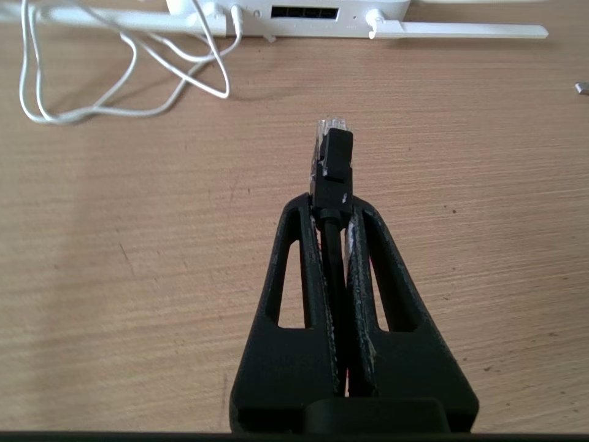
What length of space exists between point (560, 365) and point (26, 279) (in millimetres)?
270

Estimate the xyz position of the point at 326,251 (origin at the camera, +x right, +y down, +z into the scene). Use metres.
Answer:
(0.008, 0.008, 0.102)

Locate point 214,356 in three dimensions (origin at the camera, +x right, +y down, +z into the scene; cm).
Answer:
(-3.7, 6.2, 18.3)

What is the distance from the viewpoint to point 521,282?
22.5cm

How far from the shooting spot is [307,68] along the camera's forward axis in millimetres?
300

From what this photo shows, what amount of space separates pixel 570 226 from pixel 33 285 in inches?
12.06

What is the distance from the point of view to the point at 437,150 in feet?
0.885

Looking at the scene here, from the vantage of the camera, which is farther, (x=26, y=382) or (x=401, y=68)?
(x=401, y=68)

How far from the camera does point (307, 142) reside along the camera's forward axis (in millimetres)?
260

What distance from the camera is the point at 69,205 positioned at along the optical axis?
0.212m

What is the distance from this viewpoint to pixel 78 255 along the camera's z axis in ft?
0.651

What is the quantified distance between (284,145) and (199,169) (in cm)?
5.6

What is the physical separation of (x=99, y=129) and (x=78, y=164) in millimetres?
29

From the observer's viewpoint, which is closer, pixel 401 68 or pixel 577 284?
pixel 577 284

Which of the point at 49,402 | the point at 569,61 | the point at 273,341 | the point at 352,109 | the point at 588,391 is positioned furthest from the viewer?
the point at 569,61

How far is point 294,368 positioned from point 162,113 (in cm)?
22.6

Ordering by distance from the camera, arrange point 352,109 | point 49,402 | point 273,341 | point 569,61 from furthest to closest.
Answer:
1. point 569,61
2. point 352,109
3. point 49,402
4. point 273,341

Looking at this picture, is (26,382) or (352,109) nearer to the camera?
(26,382)

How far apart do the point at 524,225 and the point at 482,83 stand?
0.427 feet

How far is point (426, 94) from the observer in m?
0.298

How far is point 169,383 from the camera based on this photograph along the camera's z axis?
174mm

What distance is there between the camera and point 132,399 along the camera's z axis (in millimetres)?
168

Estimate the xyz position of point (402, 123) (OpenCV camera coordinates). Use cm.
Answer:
(7.5, -6.8, 27.8)
